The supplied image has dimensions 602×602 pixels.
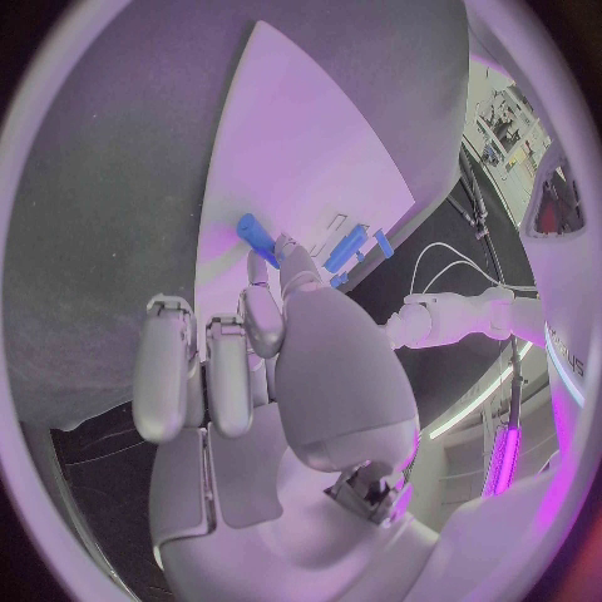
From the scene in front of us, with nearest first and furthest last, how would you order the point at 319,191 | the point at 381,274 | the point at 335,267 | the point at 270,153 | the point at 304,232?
the point at 270,153, the point at 319,191, the point at 304,232, the point at 335,267, the point at 381,274

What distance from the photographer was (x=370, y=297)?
800 millimetres

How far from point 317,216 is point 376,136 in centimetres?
8.0

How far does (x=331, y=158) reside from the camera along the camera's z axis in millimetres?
105

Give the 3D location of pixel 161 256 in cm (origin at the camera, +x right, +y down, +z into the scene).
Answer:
(-8.9, -2.3, 9.1)

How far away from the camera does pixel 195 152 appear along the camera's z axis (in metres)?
0.060

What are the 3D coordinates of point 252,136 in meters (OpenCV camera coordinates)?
(-0.021, -0.065, 0.067)

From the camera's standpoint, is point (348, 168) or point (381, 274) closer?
point (348, 168)

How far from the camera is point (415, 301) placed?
1.214 feet

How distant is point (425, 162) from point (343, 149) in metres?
0.195

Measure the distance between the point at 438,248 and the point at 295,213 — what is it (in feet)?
2.470

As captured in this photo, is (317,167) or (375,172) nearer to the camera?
(317,167)

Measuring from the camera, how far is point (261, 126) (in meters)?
0.065

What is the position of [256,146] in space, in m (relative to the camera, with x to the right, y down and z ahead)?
(-0.020, -0.064, 0.072)

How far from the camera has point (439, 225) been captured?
1.738ft

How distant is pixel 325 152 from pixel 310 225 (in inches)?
2.52

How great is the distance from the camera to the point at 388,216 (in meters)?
0.258

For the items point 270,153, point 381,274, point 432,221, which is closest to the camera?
point 270,153

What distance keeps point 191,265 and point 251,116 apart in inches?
3.76

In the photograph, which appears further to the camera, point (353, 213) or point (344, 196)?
point (353, 213)

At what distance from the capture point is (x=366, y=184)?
153 mm

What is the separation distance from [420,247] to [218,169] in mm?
805

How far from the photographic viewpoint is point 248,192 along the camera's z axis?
0.308 feet
